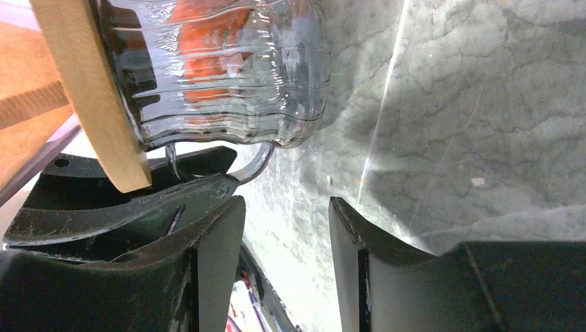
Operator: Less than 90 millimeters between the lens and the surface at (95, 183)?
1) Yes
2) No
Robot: 2
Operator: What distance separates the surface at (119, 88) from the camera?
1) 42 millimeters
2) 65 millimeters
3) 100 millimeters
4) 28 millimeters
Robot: 3
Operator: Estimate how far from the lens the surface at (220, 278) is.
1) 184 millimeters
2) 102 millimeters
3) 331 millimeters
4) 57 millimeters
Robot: 2
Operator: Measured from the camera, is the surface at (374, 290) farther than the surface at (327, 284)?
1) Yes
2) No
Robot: 2
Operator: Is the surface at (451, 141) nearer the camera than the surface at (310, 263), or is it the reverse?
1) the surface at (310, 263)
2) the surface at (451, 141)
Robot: 2
